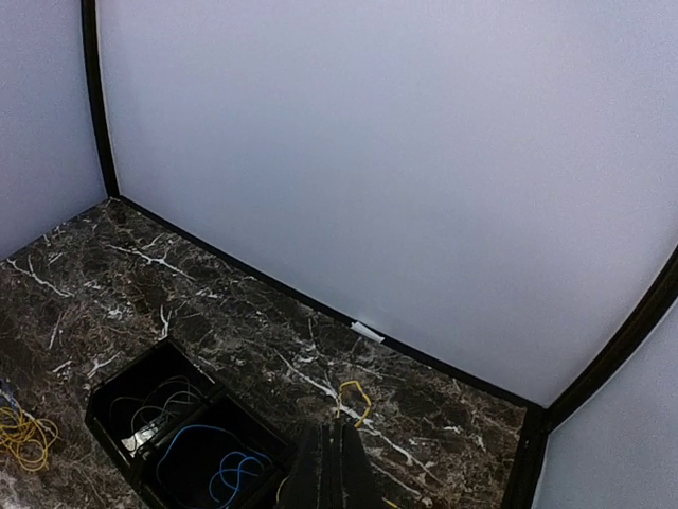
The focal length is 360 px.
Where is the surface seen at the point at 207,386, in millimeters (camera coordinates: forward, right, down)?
(447, -163, 175)

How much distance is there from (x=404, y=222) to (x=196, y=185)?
0.45 m

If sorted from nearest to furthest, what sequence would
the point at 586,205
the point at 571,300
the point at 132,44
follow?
the point at 586,205
the point at 571,300
the point at 132,44

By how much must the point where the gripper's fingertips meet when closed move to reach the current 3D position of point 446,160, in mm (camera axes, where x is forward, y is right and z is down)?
(338, 148, -171)

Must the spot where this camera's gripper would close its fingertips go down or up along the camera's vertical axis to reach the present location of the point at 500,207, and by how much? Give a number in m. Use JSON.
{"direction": "up", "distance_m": 0.112}

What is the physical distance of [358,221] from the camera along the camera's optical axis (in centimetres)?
55.0

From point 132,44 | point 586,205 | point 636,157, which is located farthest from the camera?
point 132,44

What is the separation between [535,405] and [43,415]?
2.654ft

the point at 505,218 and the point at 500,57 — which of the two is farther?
the point at 505,218

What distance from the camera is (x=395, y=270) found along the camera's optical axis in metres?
0.56

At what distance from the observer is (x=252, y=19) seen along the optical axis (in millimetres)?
457

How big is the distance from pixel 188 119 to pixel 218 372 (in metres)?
0.47

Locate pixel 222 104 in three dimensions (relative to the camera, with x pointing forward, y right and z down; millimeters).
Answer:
(573, -183, -260)

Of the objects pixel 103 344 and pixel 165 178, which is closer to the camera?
pixel 103 344

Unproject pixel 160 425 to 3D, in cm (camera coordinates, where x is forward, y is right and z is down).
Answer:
(42.8, -23.3, 23.6)

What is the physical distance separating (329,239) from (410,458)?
0.36 meters

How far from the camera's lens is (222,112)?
582mm

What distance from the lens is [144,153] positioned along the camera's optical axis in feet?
2.52

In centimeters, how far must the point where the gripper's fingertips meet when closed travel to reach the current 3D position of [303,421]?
42.7

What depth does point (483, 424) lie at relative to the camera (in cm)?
48.8

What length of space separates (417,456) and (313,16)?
618 millimetres

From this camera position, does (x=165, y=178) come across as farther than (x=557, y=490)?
Yes

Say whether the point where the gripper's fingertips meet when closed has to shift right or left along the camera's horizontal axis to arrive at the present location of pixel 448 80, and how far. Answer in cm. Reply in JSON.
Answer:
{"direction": "right", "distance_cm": 14.0}

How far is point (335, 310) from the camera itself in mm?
678

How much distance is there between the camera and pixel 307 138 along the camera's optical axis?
0.52 m

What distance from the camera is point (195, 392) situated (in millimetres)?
472

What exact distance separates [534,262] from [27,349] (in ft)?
2.72
